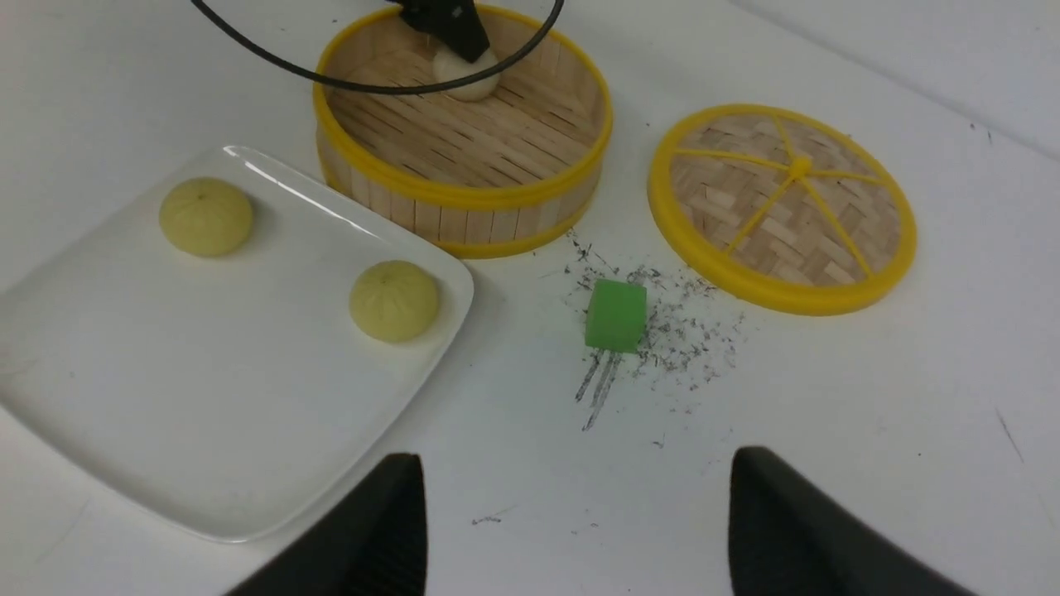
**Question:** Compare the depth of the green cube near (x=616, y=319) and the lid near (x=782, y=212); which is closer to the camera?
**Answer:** the green cube

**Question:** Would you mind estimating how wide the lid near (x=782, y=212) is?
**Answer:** 21.5 centimeters

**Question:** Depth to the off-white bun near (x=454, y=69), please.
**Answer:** 59.1 centimeters

